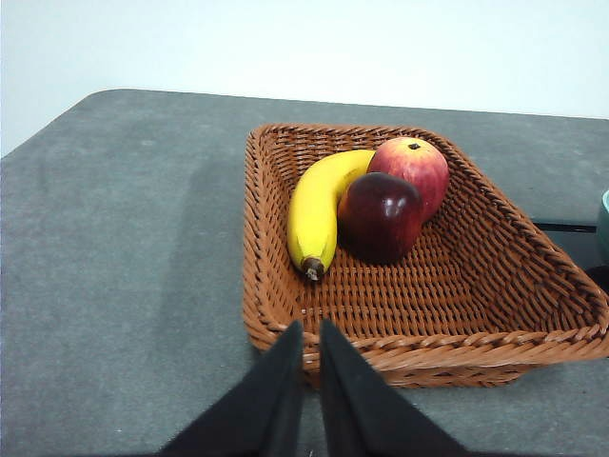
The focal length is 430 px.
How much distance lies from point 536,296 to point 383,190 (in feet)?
0.386

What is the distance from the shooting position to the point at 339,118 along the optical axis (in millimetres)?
658

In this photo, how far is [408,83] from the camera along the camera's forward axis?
2.348 ft

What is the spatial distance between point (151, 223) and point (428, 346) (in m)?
0.271

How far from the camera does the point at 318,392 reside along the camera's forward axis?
245mm

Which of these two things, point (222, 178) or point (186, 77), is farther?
point (186, 77)

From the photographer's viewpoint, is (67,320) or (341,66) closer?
(67,320)

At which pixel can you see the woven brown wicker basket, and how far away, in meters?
(495, 287), 0.296 meters

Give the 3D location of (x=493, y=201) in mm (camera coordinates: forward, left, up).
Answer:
(327, -137, 21)

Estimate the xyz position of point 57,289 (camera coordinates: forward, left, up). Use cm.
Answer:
(30.1, 17.6, -4.2)

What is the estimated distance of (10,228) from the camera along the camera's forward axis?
1.170 ft

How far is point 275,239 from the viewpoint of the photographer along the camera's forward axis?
28.5 centimetres

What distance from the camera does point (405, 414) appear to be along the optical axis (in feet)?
0.247

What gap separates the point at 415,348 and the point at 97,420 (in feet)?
0.540

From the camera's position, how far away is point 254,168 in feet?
1.113

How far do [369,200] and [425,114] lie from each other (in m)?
0.454

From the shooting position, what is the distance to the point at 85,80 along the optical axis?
2.225 ft

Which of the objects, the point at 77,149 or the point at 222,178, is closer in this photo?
the point at 222,178
